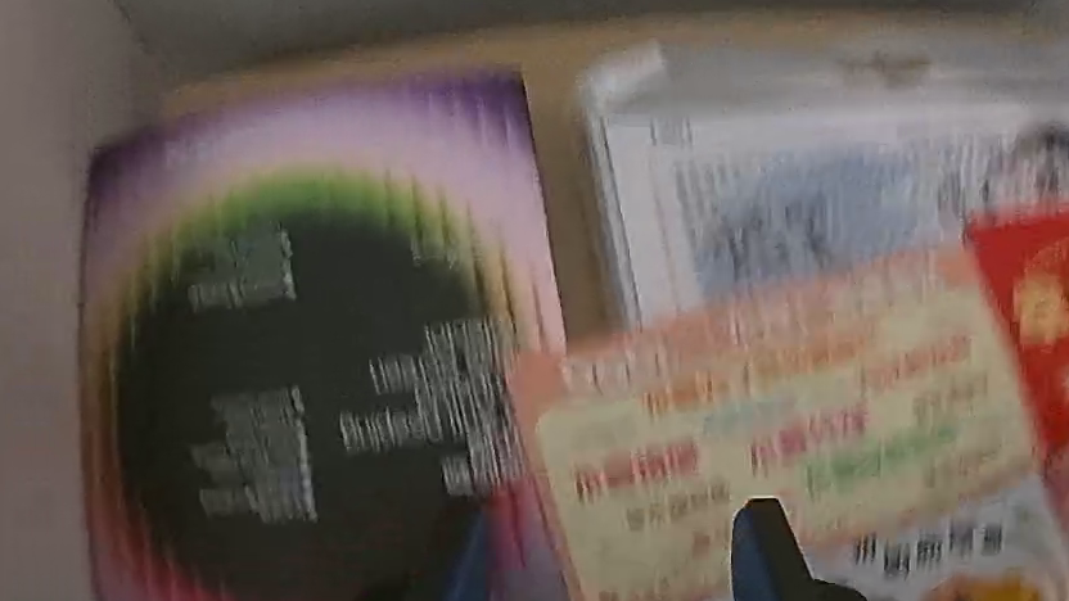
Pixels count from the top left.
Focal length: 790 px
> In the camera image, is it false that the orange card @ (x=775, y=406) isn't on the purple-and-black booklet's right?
yes
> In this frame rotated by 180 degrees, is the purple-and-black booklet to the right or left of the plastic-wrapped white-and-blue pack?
right
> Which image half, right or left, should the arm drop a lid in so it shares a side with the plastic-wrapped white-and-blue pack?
right
